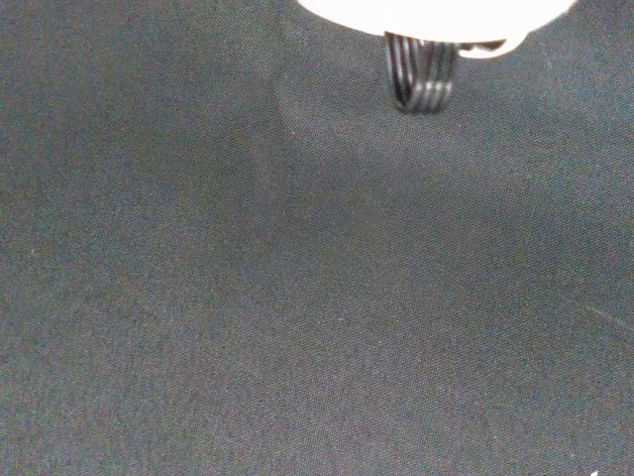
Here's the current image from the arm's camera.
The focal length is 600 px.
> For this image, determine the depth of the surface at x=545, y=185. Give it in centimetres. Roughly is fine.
About 20cm
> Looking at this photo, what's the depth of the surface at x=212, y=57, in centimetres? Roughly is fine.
About 21cm
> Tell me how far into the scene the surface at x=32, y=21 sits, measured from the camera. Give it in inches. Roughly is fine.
About 8in
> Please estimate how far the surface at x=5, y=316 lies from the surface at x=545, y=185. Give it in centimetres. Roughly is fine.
About 19cm
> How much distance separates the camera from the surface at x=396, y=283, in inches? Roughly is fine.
About 8in
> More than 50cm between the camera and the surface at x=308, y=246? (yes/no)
No
